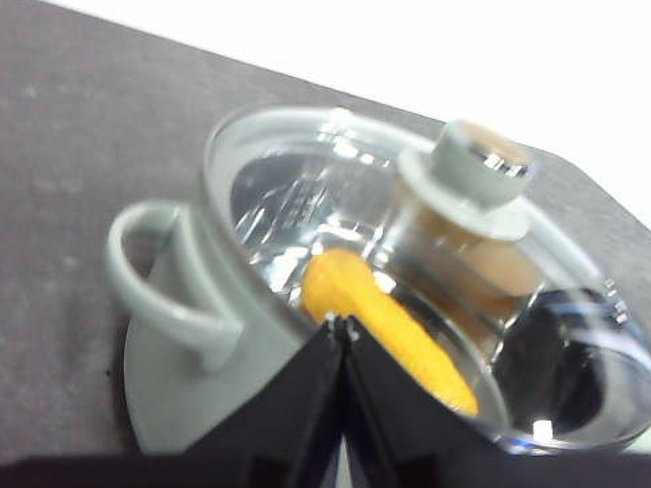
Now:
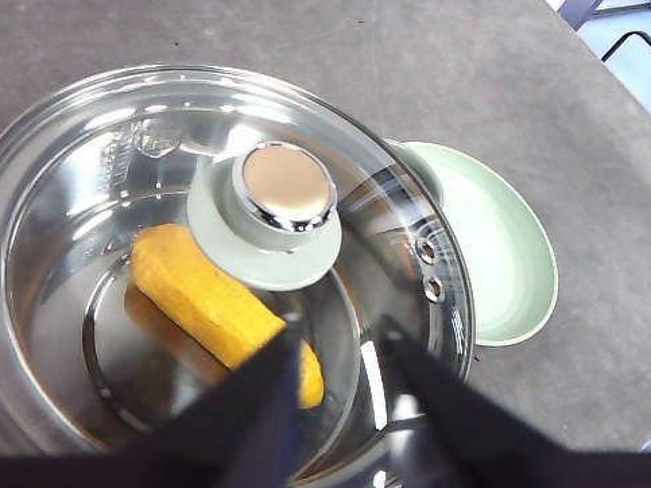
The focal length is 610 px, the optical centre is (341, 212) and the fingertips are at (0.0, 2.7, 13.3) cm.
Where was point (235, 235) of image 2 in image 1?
[443, 185]
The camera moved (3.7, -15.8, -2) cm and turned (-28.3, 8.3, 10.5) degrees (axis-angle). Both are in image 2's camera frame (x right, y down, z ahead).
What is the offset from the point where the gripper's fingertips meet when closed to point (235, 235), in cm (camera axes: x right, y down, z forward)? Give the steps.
Match in image 1: (443, 185)
Lens distortion: small
Corrected for the turn = (443, 185) rotated by (28.3, -8.3, -10.5) degrees = (323, -162)
Disparity in y = -162 - 235 = -397 px
Pixels from centre = -162 - 212 = -374 px
Depth = (focal length × move down - pixels from centre × move ahead) / disparity = (610 × (-15.8) - (-374) × (-2)) / (-397) = (-9638 - 748) / (-397) = -10386 / (-397) = 26.2 cm
Right of the camera = (x - centre x) × depth / focal length = (235 - 341) × 26.2 / 610 = -4.6 cm
Down from the camera = (y - centre y) × depth / focal length = (235 - 212) × 26.2 / 610 = 1.0 cm
From the fingertips = (right, down, depth) - fingertips = (-4.6, 1.0, 26.2) - (0.0, 2.7, 13.3) = (-4.6, -1.7, 12.9) cm
Between the fingers? no
